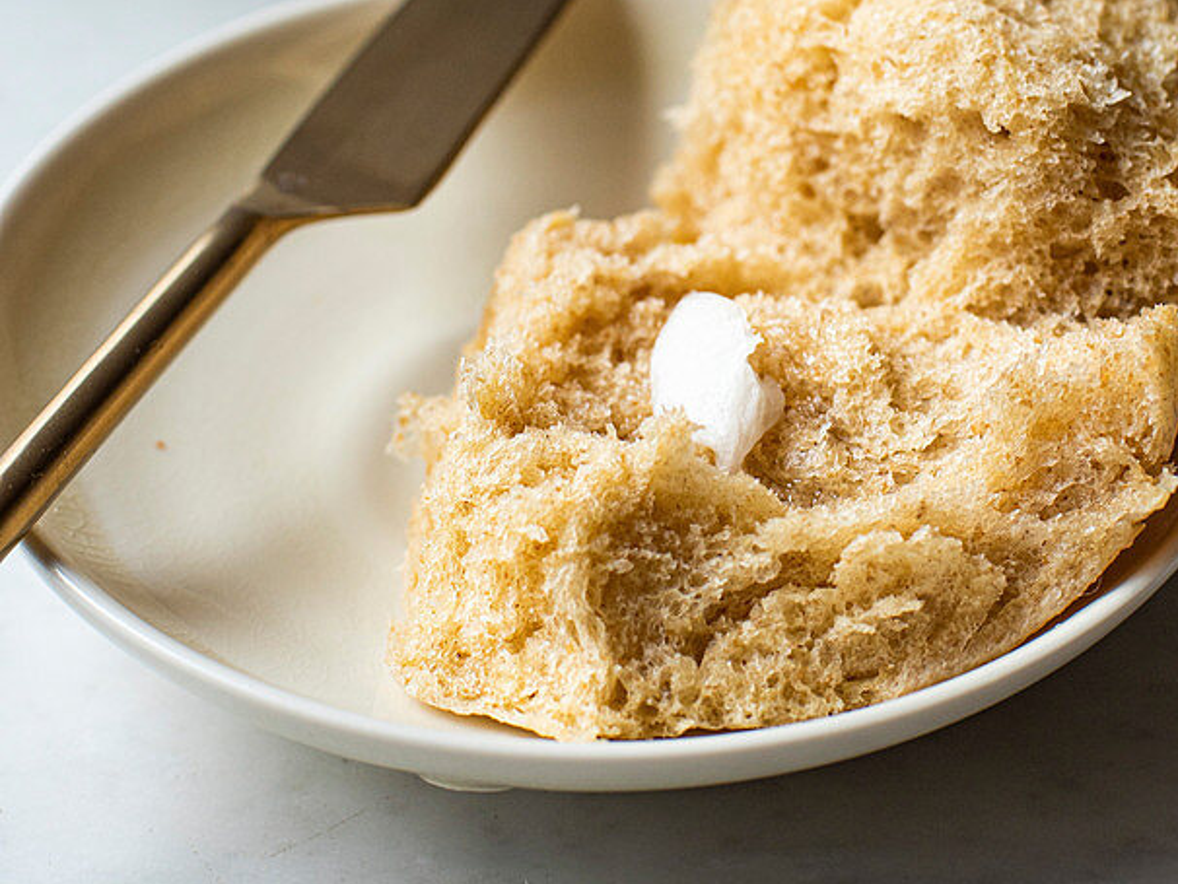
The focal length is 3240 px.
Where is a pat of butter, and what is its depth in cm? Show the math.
Location: (712, 375)
Opposite edges: (683, 298), (745, 459)
Apparent size = √((745 − 683)² + (459 − 298)²) = 173 px
True size ≈ 1.8 cm
Distance from the camera = focal length × true size ÷ apparent size = 3240 × 1.8 ÷ 173 = 33.7 cm
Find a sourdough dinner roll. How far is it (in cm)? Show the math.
Location: (788, 537)
Opposite edges: (409, 543), (1173, 440)
Apparent size = √((1173 − 409)² + (543 − 440)²) = 771 px
True size ≈ 7.5 cm
Distance from the camera = focal length × true size ÷ apparent size = 3240 × 7.5 ÷ 771 = 31.5 cm
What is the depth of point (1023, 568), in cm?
31.2
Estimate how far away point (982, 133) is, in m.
0.34
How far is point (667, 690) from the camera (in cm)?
30.6
